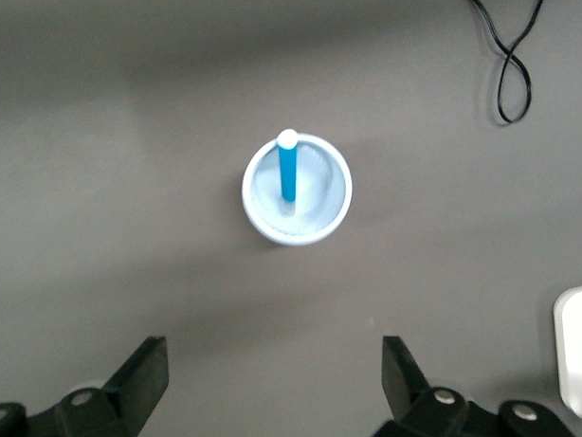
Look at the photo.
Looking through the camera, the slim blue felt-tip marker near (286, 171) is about 30.6 cm away.
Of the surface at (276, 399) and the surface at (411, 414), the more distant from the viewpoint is the surface at (276, 399).
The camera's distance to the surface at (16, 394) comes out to 41.5 cm.
